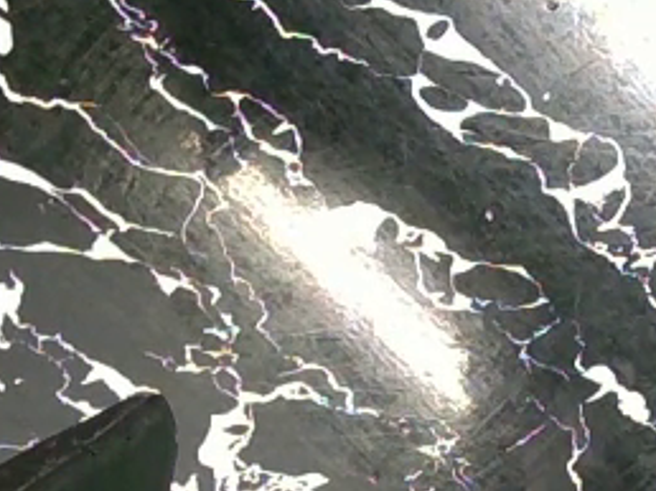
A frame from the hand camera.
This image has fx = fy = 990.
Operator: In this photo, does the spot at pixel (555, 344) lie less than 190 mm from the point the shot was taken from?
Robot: No
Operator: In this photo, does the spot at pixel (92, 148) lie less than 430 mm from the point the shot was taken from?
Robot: Yes
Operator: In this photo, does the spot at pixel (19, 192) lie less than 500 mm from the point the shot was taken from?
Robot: Yes
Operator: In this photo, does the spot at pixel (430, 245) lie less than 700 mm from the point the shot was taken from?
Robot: Yes
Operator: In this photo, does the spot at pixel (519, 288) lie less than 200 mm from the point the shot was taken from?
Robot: No
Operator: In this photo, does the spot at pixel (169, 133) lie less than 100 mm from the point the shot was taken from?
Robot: No
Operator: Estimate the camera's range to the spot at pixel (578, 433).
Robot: 324 mm
